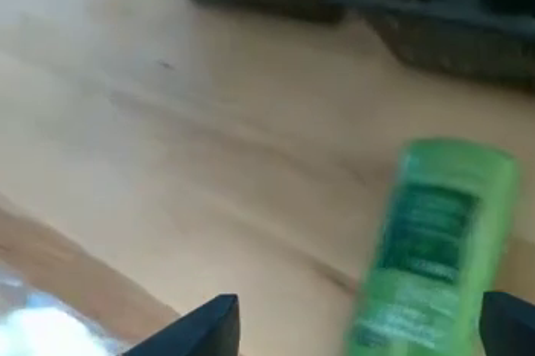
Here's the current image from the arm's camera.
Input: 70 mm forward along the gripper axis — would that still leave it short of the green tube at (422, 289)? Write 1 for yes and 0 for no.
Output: 0
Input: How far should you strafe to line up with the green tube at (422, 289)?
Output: Estimate: 0.7 in to the right.
